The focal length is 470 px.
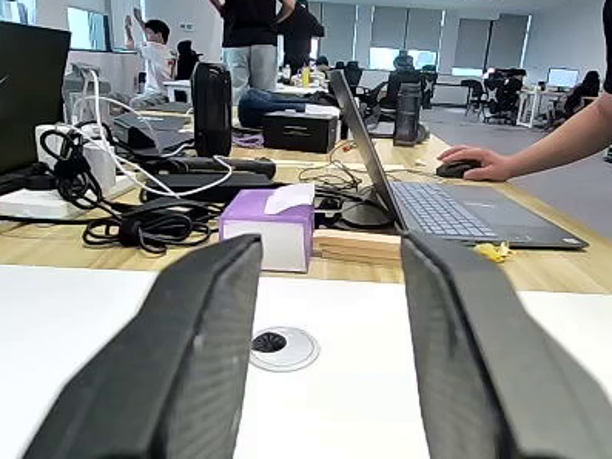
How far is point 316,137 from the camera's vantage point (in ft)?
4.177

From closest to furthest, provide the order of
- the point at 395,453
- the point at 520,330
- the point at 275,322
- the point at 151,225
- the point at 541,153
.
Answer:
the point at 520,330 → the point at 395,453 → the point at 275,322 → the point at 151,225 → the point at 541,153

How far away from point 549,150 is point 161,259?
750mm

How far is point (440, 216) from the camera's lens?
711 millimetres

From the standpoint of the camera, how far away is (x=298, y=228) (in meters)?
0.500

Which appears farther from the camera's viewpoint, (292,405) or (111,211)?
(111,211)

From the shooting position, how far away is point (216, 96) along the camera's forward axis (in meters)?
1.074

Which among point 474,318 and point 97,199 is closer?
point 474,318

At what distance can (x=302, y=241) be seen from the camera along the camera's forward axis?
50.3 cm

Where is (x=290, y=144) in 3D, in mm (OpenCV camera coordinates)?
(-42, -235, 1279)

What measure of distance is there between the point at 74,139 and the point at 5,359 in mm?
403

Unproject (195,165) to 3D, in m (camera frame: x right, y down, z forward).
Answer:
(-0.208, -0.121, 0.888)

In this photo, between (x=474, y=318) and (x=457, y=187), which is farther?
(x=457, y=187)

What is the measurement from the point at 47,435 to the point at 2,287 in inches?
17.69

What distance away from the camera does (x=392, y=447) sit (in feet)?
0.918

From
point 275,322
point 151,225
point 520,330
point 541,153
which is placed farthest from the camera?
point 541,153

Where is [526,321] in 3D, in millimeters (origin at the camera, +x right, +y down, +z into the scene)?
(31, 13, 64)

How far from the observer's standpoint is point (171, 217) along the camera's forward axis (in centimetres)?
59.1

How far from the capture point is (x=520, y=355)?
60 millimetres

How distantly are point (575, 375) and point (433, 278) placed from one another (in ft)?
0.077

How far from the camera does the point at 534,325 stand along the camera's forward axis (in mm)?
64

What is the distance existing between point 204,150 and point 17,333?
0.777 metres

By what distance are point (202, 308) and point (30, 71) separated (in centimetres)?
81.4
